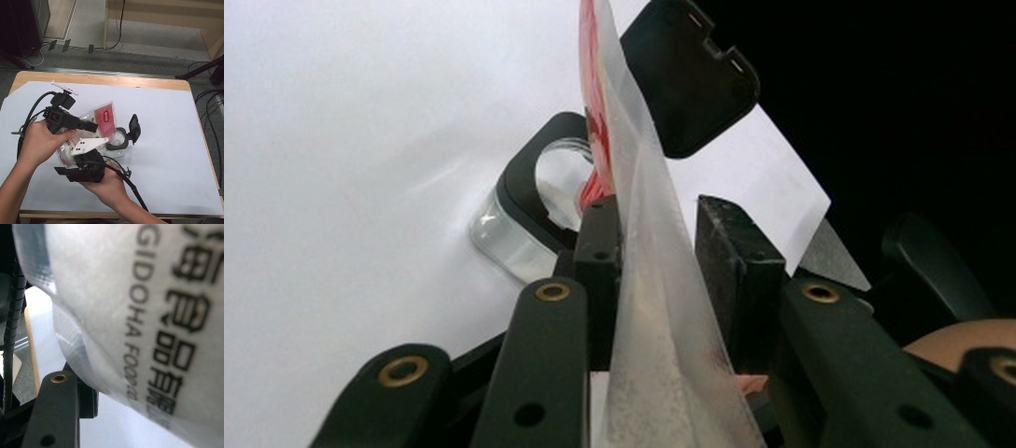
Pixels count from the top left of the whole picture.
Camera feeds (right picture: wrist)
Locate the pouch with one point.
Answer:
(648, 281)

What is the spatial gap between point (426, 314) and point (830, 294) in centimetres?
22.2

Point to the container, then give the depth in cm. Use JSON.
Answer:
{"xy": [523, 218], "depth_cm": 19.9}

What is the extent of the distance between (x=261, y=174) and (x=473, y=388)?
0.23 meters

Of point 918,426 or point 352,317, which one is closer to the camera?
point 918,426

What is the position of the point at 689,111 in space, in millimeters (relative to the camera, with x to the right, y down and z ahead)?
(36, -59, 210)

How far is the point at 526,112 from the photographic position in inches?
12.29

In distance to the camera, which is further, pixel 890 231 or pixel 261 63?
pixel 890 231

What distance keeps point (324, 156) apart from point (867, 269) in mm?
1394

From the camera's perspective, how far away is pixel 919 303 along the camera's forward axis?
0.37 m

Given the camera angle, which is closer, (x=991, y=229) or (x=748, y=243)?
(x=748, y=243)

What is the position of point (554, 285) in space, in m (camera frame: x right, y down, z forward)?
(-0.013, 0.011, 0.077)

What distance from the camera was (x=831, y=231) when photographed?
1278mm

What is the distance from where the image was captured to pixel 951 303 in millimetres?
364

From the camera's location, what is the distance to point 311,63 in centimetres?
24.3

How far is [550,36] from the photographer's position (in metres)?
0.35

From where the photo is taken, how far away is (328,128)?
0.777 ft

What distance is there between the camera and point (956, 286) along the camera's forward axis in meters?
0.38

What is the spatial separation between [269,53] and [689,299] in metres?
0.29
